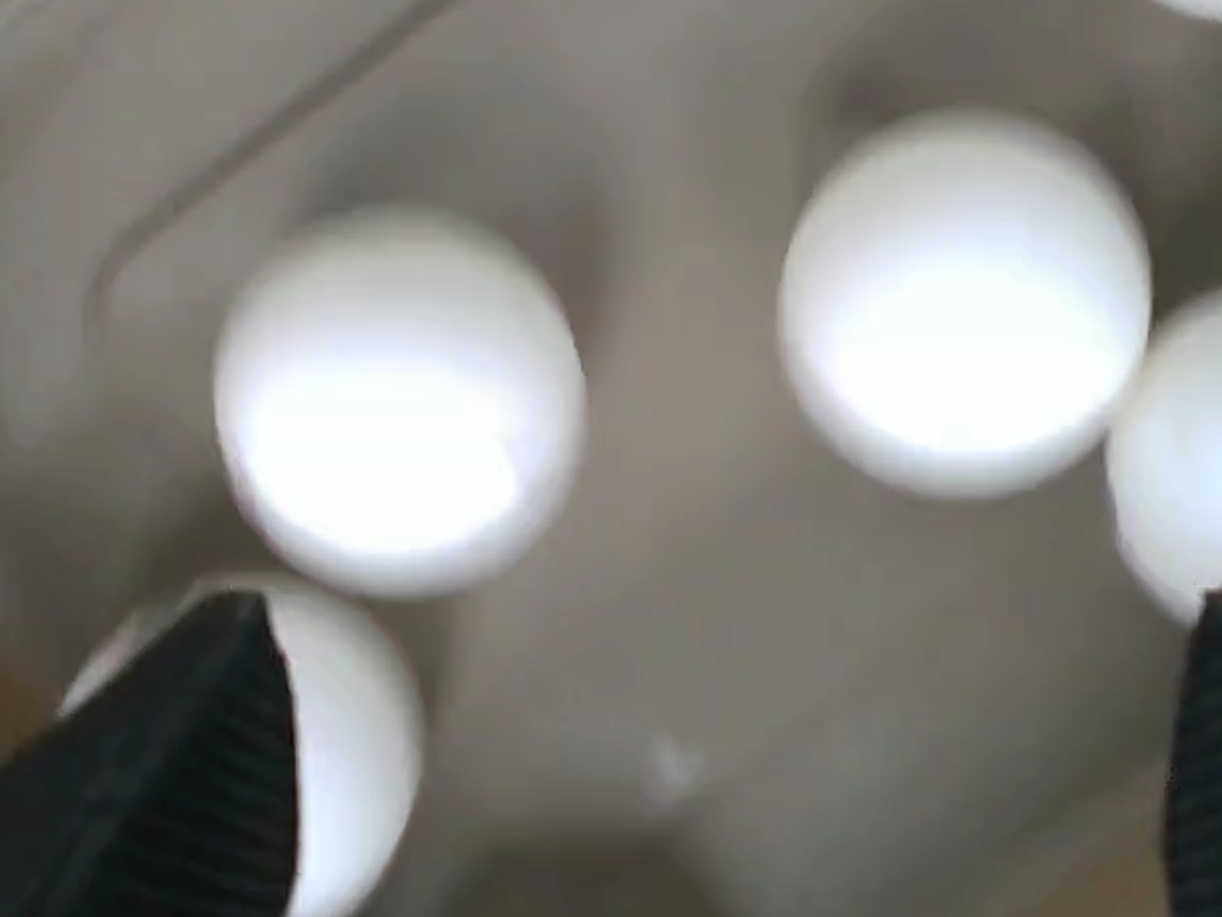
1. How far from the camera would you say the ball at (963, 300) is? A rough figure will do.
19 centimeters
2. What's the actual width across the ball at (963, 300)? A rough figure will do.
4 centimeters
